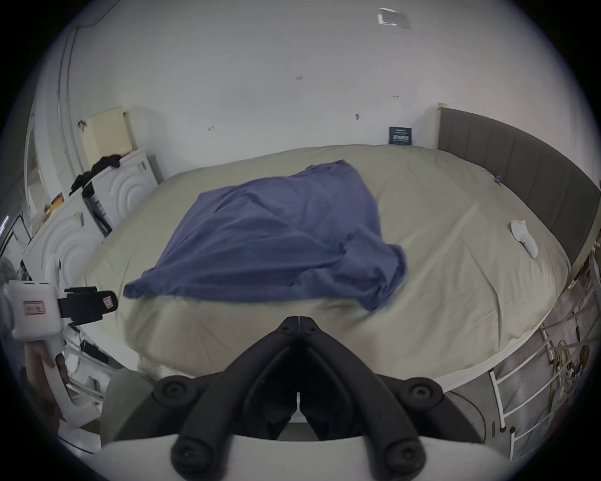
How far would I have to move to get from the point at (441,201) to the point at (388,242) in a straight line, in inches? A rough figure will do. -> 11 in
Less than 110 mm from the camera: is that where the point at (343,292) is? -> No
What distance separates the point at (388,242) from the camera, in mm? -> 324 mm
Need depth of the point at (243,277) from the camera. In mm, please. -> 291 mm
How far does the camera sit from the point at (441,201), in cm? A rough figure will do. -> 40 cm
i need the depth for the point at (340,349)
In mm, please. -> 71 mm
